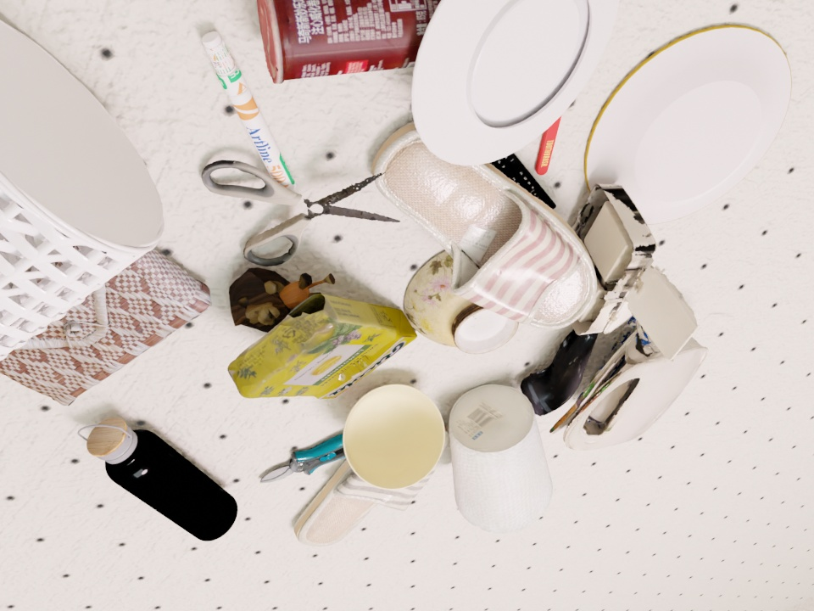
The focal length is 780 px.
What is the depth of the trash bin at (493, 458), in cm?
99.5
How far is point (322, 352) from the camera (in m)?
0.733
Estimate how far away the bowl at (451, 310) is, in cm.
82.4
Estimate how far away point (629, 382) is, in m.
0.934
